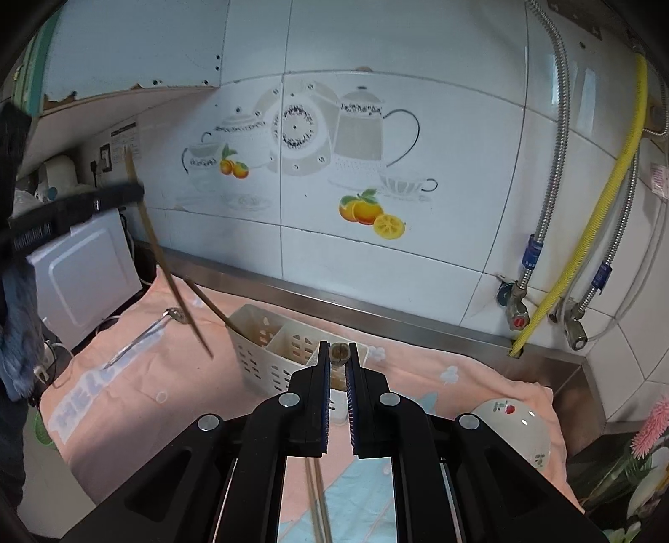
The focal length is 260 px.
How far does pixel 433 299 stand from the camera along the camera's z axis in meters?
0.40

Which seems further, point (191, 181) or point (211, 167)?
point (191, 181)

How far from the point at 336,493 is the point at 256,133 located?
54.1 cm

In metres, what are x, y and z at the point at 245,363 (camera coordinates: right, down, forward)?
(-0.136, 0.138, 0.361)

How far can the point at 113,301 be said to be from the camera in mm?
480

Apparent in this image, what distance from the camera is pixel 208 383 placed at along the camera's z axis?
0.39m

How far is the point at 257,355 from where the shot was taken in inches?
12.75

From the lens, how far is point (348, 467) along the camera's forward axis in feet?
0.97

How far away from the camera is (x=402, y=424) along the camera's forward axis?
0.06m

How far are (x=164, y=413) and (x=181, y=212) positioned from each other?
40.8cm

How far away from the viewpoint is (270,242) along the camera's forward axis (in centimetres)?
44.8

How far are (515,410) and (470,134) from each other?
17.94 inches

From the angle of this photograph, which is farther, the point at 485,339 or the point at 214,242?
the point at 214,242

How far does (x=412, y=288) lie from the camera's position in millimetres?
399

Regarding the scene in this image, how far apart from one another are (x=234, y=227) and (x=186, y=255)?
18.6cm

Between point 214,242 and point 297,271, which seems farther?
point 214,242

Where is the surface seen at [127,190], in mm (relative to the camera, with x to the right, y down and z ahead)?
(-147, -60, 134)
